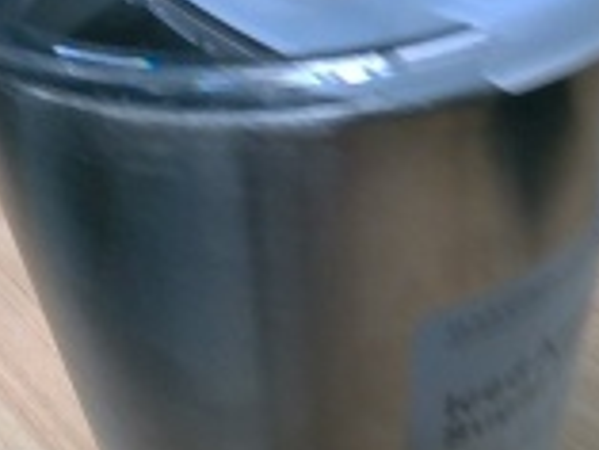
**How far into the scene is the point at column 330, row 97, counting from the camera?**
~7.0 cm

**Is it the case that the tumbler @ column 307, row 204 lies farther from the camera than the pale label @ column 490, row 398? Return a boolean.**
false

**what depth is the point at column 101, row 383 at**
~11.3 cm

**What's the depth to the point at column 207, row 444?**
~10.8 cm

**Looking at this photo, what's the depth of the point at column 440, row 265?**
~8.5 cm

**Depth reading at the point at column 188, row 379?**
~9.9 cm

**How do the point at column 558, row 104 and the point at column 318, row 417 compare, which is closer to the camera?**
the point at column 558, row 104

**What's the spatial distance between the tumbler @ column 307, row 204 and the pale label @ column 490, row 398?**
~4.3 cm

